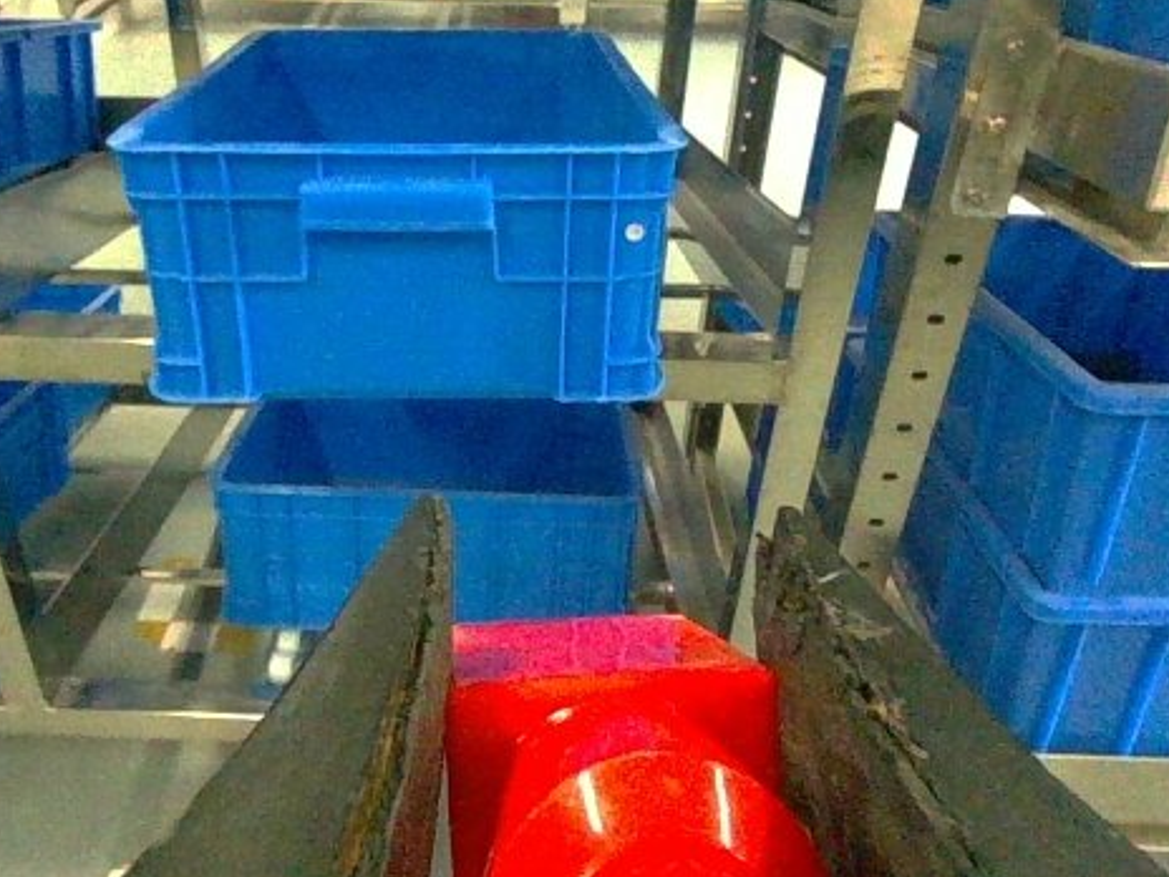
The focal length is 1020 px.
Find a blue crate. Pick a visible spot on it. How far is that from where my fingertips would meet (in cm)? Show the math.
Where the fingertips would meet: pixel (587, 549), depth ≈ 10.1 cm
Blue crate: pixel (386, 212), depth ≈ 54.9 cm
Ahead = object depth - fingertip depth = 54.9 - 10.1 = 44.8 cm
Right of the fingertips ≈ -6.9 cm
Down from the fingertips ≈ -8.1 cm
Straight-line distance = √(ahead² + right² + down²) = √(44.8² + (-6.9)² + (-8.1)²) = 46.0 cm
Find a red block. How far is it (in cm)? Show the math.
Pixel: (610, 742)
Edge pixels: (449, 758), (777, 758)
Apparent size = 777 - 449 = 328 px
True size ≈ 2.6 cm
Distance = focal length × true size / apparent size = 1020 × 2.6 / 328 = 8.1 cm
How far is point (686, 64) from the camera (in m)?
1.30
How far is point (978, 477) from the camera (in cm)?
85.6
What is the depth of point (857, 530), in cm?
83.0
